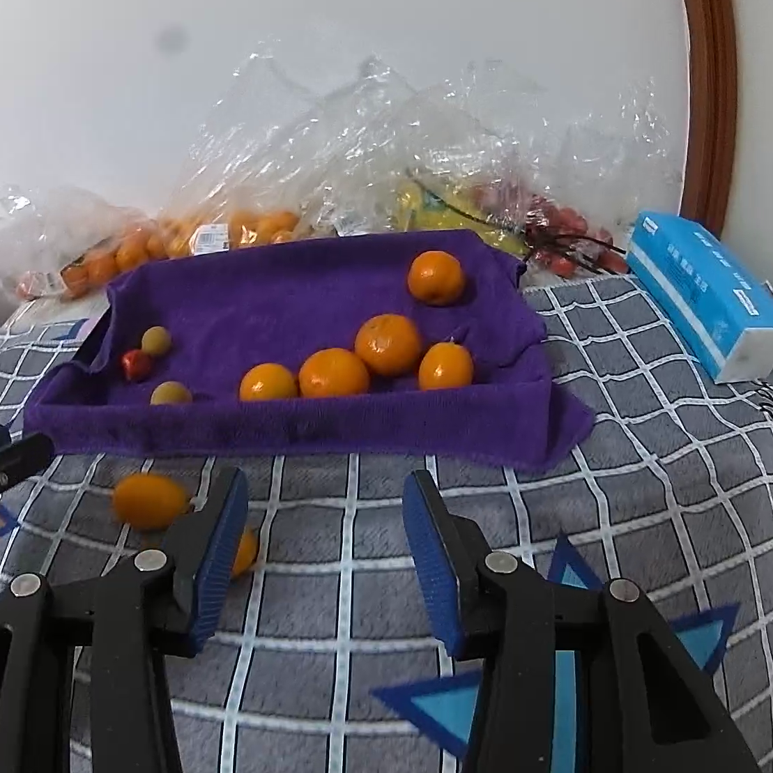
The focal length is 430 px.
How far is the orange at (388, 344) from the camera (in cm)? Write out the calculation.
Physical span ≈ 3.9 cm
Endpoints: (388, 314), (388, 376)
Span in the image = 376 - 314 = 62 px
Distance = focal length * physical span / span in the image = 430 * 3.9 / 62 = 27.0 cm
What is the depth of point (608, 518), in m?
0.167
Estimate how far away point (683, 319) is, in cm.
24.2
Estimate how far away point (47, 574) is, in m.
0.186
